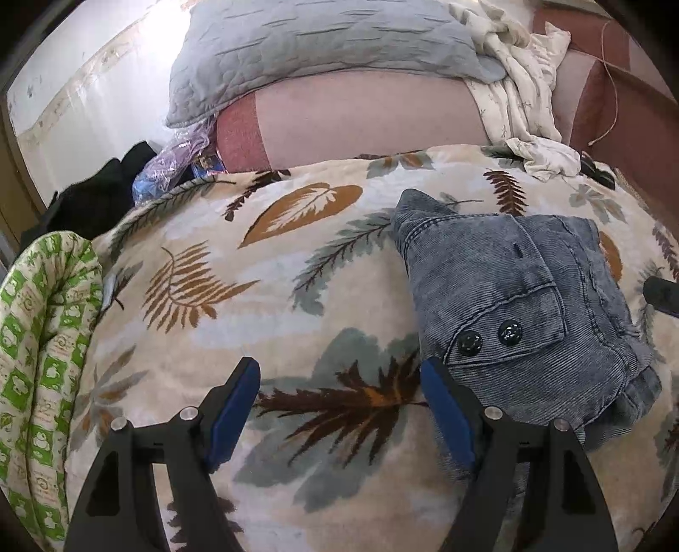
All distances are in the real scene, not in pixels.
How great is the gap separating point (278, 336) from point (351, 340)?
0.06 m

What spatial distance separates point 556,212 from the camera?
26.2 centimetres

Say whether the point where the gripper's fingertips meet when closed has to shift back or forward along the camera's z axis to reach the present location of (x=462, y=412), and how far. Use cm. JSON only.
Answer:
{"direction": "back", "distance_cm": 5.8}

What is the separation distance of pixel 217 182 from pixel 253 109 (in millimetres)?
150

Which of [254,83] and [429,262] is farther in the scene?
[254,83]

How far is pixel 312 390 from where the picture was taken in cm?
17.3

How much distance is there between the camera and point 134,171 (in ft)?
1.49

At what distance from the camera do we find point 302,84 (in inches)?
13.69

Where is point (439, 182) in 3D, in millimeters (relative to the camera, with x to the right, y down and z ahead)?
(145, -160, 334)

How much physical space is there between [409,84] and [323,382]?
0.49 meters

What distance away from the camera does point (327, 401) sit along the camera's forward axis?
0.547 feet

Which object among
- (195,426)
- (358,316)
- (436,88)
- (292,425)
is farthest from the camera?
(436,88)

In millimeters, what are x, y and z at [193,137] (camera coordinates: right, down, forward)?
(-284, -305, 386)

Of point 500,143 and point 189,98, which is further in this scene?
point 500,143

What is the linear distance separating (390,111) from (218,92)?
1.013 ft

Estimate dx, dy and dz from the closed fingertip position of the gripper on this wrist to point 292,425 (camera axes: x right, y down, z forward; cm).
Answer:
(-3.1, 5.4, 2.8)

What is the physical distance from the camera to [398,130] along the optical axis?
0.39 m

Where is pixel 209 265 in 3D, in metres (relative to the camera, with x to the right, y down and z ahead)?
(-0.154, -0.033, 0.284)

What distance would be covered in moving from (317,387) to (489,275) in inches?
5.28

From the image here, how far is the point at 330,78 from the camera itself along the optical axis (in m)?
0.34

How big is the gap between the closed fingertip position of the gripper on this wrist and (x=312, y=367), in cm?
6.1

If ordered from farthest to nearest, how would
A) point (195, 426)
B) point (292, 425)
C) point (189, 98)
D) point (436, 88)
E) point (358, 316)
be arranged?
point (436, 88), point (189, 98), point (358, 316), point (292, 425), point (195, 426)

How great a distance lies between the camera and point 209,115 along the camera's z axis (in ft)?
1.19

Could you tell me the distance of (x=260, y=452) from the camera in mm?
145

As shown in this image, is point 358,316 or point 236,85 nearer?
point 358,316

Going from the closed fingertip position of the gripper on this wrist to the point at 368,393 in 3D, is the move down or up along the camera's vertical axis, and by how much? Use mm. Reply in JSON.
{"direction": "down", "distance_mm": 33}

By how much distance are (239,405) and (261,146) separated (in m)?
0.44
